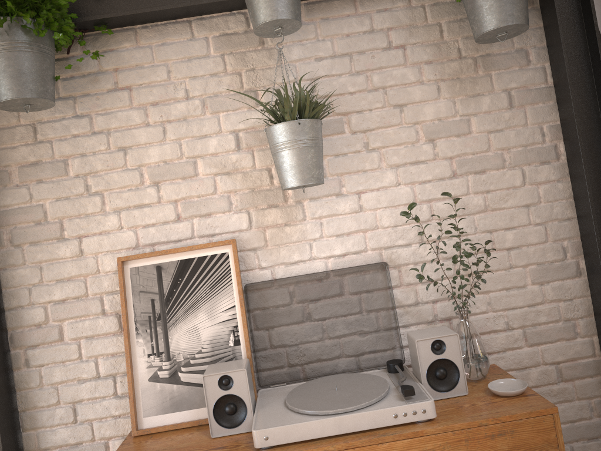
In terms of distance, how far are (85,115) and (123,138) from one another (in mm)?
159

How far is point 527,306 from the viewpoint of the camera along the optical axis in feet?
6.12

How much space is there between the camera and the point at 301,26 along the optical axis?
5.64 ft

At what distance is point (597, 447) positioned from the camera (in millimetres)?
1852

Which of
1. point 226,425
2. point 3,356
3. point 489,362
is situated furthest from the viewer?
point 3,356

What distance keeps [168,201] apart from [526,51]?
1.41 metres

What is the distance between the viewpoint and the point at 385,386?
5.14ft

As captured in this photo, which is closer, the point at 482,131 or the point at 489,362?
the point at 489,362

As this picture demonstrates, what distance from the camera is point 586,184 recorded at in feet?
5.88

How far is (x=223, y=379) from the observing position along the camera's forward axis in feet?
5.14

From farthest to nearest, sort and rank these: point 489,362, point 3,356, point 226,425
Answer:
point 3,356 > point 489,362 > point 226,425

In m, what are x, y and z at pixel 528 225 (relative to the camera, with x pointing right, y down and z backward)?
(0.82, 0.08, -1.88)

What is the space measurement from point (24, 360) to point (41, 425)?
23 centimetres

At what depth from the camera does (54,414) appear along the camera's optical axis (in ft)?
5.94

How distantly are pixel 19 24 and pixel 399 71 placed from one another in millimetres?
1259

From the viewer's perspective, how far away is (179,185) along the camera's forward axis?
185 centimetres

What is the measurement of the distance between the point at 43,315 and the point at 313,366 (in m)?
0.96

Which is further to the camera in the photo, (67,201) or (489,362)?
(67,201)

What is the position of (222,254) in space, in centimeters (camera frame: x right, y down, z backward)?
(-27, 18, -180)

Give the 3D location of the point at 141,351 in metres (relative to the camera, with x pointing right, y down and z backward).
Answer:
(-0.53, 0.49, -1.74)

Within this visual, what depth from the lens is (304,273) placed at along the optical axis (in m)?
1.85

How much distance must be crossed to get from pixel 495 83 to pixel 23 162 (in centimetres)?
172

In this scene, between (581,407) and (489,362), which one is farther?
(581,407)
